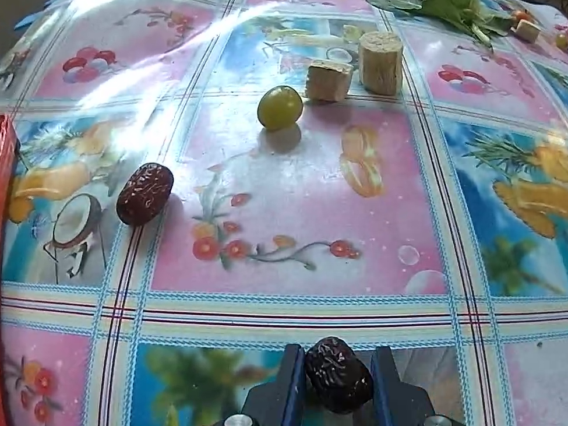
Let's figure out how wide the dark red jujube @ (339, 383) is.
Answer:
0.019 metres
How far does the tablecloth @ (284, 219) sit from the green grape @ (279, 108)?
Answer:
0.063 metres
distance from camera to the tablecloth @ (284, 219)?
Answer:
0.158 metres
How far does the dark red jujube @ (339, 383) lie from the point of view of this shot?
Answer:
0.110 metres
